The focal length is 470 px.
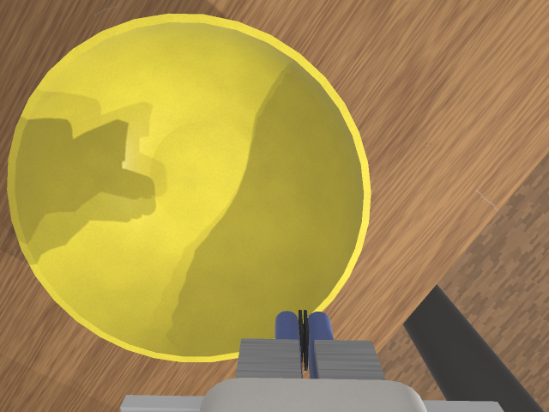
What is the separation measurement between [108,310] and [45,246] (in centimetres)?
4.1

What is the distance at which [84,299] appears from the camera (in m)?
0.211

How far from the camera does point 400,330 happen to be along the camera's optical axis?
1.233 metres

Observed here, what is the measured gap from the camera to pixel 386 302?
0.273 metres

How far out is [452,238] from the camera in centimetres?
26.3

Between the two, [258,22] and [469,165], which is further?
[469,165]

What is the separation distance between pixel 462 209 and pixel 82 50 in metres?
0.204

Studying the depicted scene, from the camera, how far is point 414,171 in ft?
0.825

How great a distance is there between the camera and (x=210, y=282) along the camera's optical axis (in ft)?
0.806

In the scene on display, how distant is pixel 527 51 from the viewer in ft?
0.775

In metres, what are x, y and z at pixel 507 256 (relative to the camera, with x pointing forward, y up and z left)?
(1.185, -0.127, -0.592)

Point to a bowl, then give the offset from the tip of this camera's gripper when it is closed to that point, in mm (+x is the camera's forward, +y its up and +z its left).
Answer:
(187,185), offset (66, 58, 56)

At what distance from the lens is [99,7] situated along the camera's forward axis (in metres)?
0.223

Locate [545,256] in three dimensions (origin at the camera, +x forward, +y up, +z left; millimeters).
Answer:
(1189, -128, -692)

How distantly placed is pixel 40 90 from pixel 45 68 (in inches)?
2.52

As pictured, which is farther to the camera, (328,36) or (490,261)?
(490,261)

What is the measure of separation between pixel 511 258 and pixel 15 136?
4.065ft

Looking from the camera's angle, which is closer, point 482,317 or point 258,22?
point 258,22
